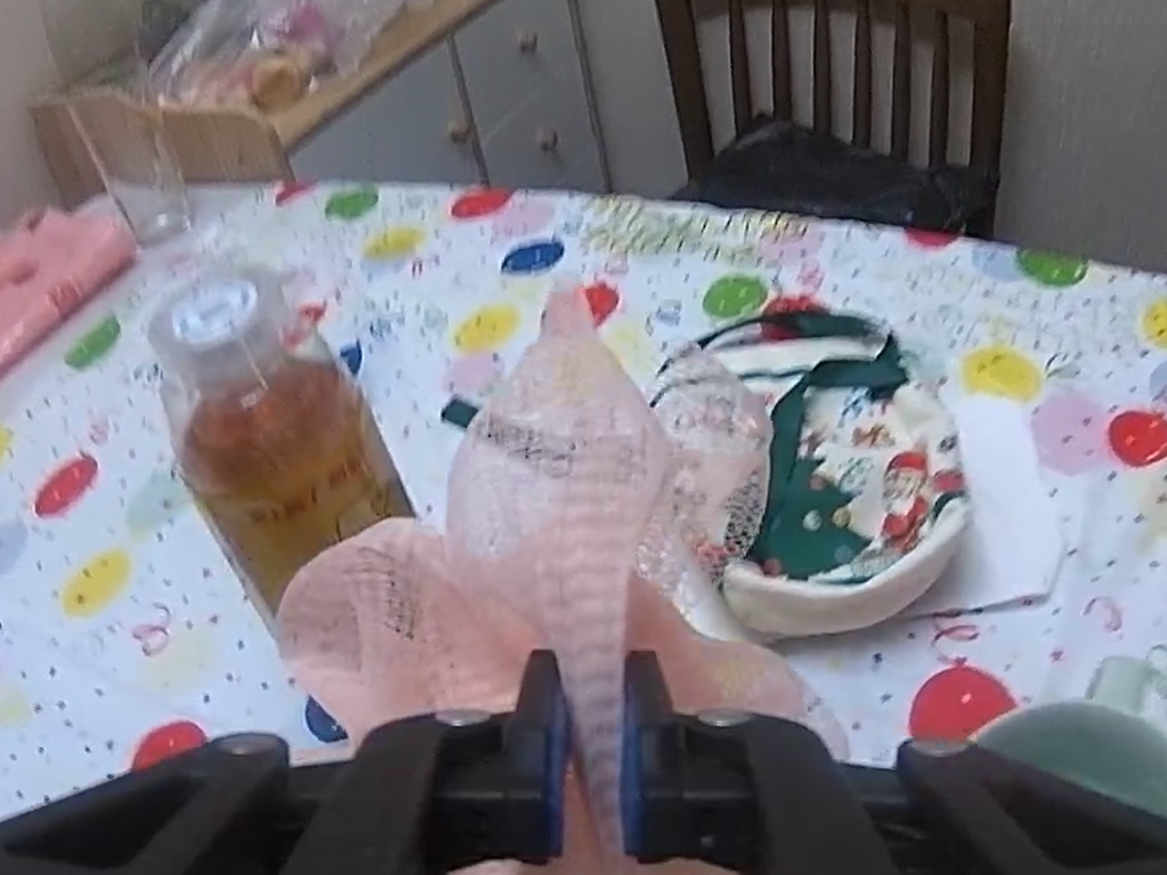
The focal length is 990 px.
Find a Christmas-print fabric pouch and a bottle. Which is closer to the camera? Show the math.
Christmas-print fabric pouch: at (864, 502), depth ≈ 38.8 cm
Bottle: at (280, 449), depth ≈ 28.1 cm
Depths: 28.1 < 38.8
Closer: bottle
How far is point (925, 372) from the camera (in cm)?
47.1
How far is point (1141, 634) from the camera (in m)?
0.34
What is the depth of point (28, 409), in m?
0.60
